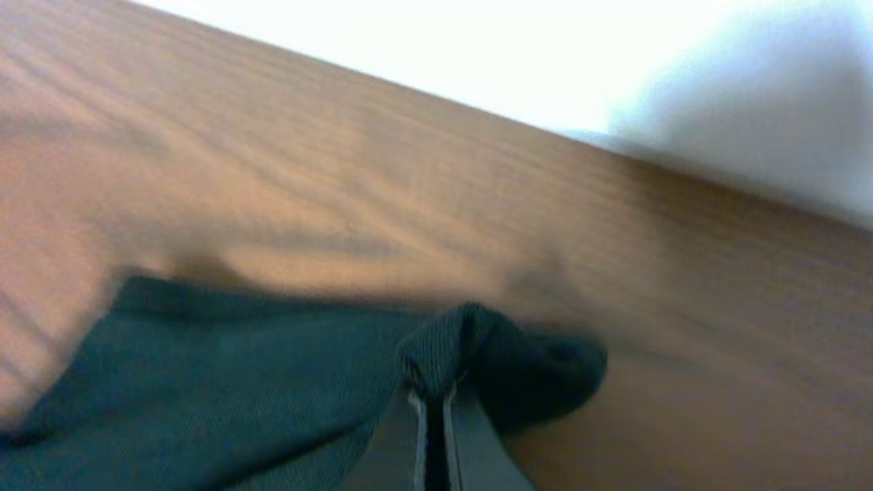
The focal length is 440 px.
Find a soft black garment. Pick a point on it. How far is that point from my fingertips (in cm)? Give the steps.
Where the fingertips would meet: at (431, 405), depth: about 9.5 cm
Soft black garment: at (223, 389), depth: about 13.4 cm
Forward = object depth - fingertip depth = 13.4 - 9.5 = 3.9 cm
Right of the fingertips: about -6.3 cm
Down from the fingertips: about 1.0 cm
Straight-line distance = sqrt(forward^2 + right^2 + down^2) = sqrt(3.9^2 + (-6.3)^2 + 1.0^2) = 7.5 cm
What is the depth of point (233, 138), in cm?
17.5
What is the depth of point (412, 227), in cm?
15.4
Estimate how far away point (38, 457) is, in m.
0.13
